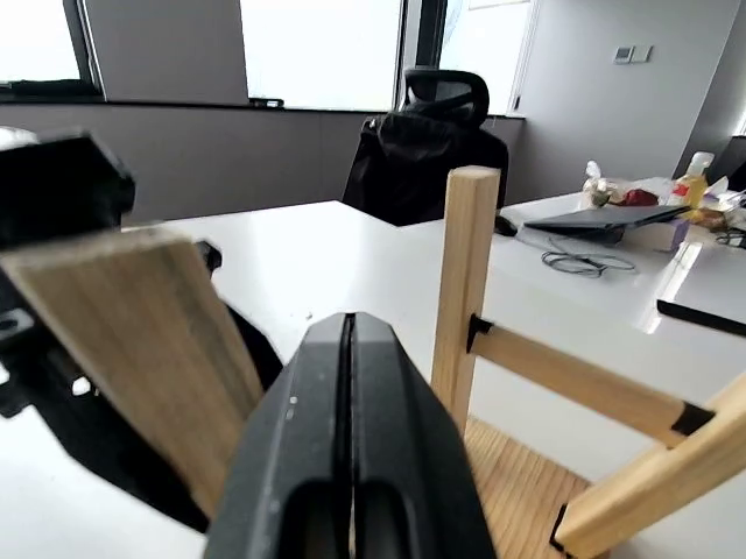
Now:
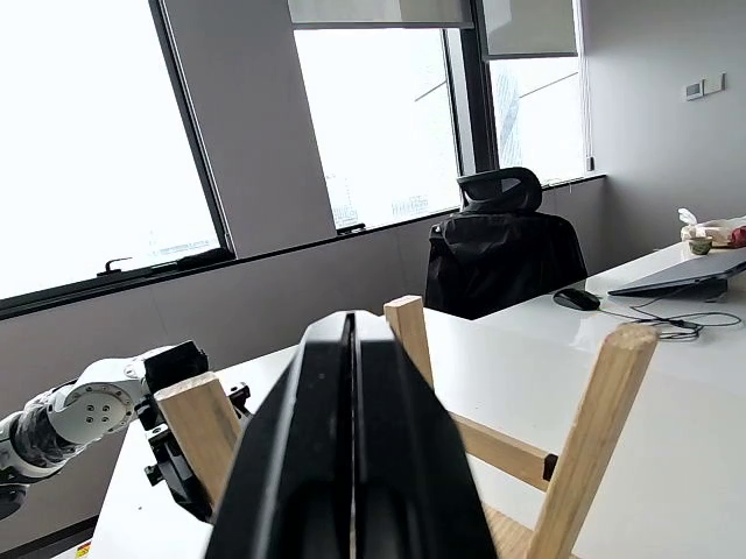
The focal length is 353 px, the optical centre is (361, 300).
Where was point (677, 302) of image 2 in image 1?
[582, 242]
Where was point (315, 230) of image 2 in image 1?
[222, 90]
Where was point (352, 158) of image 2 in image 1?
[279, 5]
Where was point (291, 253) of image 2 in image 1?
[187, 110]
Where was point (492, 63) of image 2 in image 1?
out of view
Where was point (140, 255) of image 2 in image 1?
out of view
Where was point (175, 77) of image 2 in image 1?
out of view
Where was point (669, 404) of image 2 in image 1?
[580, 329]
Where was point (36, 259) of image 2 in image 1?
out of view
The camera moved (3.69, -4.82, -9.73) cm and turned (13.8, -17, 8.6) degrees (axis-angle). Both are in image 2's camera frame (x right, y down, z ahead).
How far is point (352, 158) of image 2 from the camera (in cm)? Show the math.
Same point in image 1: (279, 5)
Lens distortion: small
Corrected for the turn = (279, 5) rotated by (-13.8, 17, -8.6) degrees = (359, 139)
Parallax in y = 139 - 158 = -19 px
Pixels from centre = 139 - 300 = -161 px
Depth = (focal length * move down - pixels from centre * move ahead) / parallax = (353 * (-4.82) - (-161) * (-9.73)) / (-19) = (-1701.46 - 1566.53) / (-19) = -3267.99 / (-19) = 172.0 cm
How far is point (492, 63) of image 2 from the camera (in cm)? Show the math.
Same point in image 1: out of view, so can't triangulate
Estimated depth: about 188.6 cm
